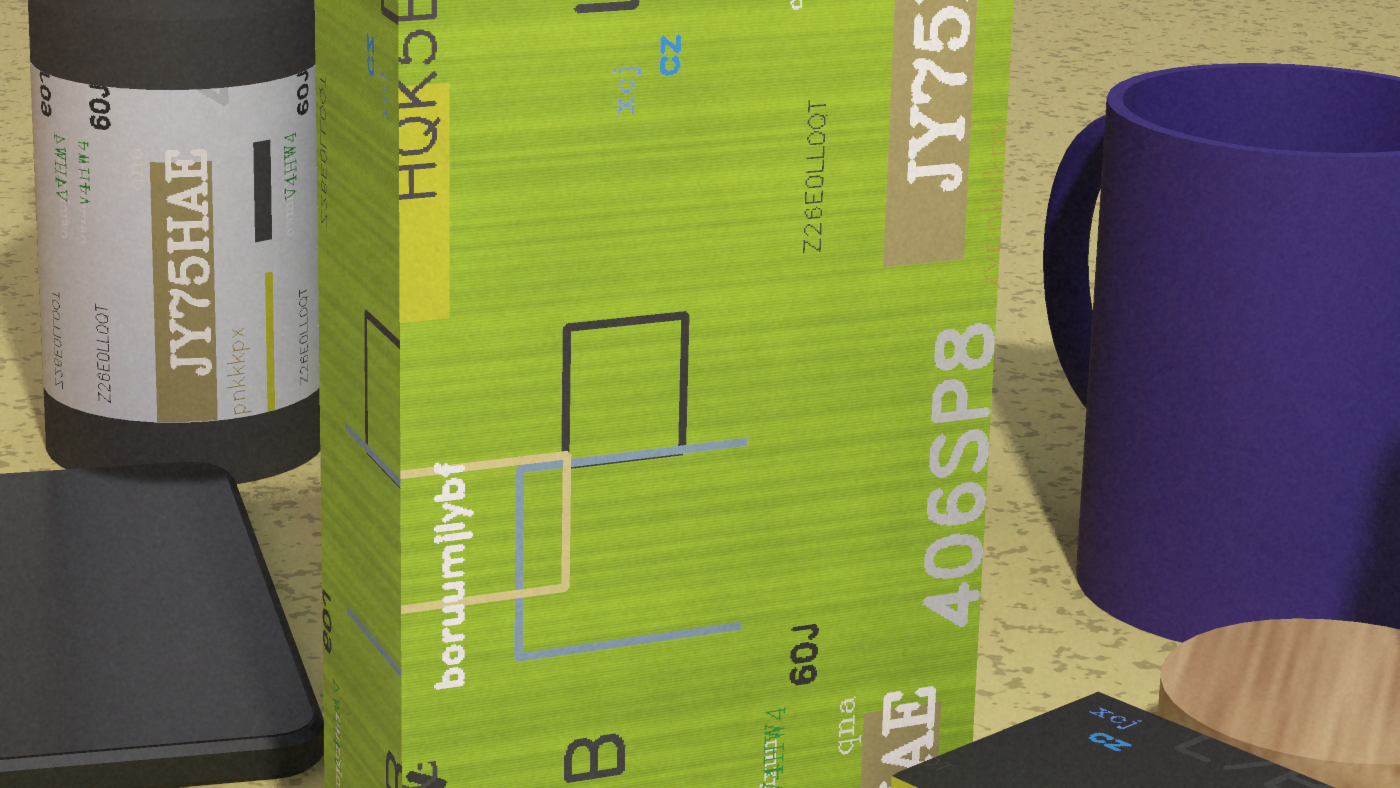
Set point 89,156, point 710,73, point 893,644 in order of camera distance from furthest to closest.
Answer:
point 89,156 > point 893,644 > point 710,73

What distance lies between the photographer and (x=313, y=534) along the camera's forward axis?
69.6 cm

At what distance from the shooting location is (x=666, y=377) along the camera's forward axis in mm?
482

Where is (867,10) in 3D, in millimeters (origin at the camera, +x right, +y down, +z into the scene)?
(24, -54, 477)

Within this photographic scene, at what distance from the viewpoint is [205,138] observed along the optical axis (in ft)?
2.28

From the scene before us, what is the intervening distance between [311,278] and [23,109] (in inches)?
12.94

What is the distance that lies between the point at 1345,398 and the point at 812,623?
166 millimetres

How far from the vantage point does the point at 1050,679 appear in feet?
2.08

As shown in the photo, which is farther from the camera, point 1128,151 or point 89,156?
point 89,156

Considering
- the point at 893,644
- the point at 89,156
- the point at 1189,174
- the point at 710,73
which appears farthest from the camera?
the point at 89,156

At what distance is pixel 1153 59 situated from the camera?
1126 millimetres

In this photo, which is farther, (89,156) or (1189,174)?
(89,156)

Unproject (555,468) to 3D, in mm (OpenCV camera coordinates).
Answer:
(-21, 11, 480)

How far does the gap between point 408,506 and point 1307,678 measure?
0.18 m

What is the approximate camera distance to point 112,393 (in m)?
0.71

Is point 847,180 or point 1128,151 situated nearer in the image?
point 847,180

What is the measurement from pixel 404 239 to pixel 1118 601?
24.4 centimetres

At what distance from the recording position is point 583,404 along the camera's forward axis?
0.48 metres

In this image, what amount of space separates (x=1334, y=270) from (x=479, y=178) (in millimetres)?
218

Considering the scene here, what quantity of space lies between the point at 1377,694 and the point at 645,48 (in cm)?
19.2

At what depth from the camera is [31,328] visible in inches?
32.33

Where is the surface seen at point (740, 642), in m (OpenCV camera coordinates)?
(0.006, 0.037, 0.501)

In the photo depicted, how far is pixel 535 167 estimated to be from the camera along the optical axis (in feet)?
1.52
